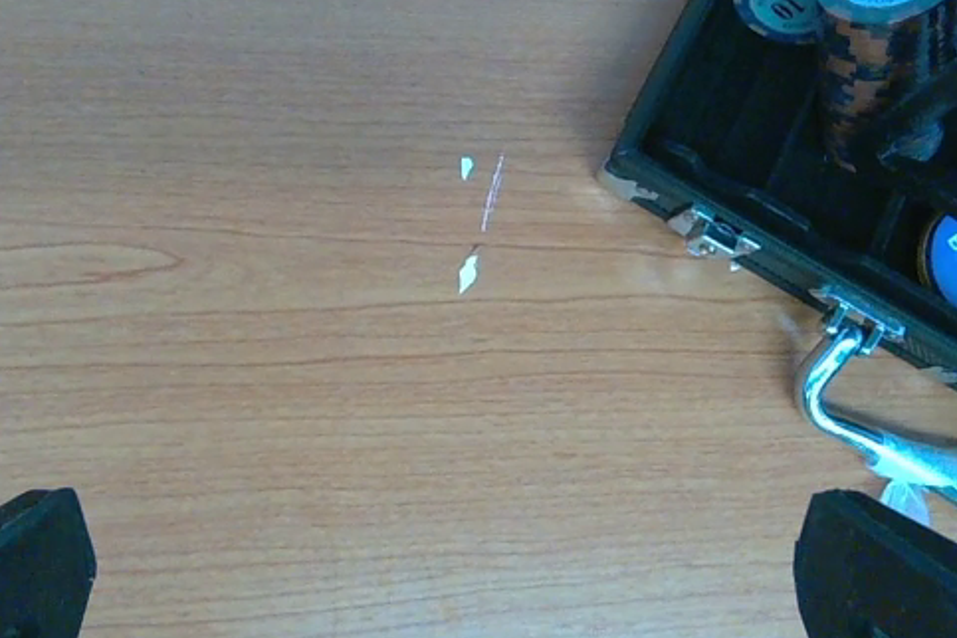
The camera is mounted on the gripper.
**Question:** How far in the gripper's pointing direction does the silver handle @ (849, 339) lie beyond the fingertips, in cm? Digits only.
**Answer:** 15.6

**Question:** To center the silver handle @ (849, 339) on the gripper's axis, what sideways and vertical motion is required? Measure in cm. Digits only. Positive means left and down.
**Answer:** (-13.8, 6.4)

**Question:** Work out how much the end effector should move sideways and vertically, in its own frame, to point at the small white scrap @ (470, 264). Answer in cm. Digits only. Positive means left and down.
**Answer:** (-0.9, 4.5)

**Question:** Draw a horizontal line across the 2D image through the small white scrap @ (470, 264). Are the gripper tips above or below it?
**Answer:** below

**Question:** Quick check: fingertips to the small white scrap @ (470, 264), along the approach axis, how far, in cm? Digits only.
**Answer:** 17.6

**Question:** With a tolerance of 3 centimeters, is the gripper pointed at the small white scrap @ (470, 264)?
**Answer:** no

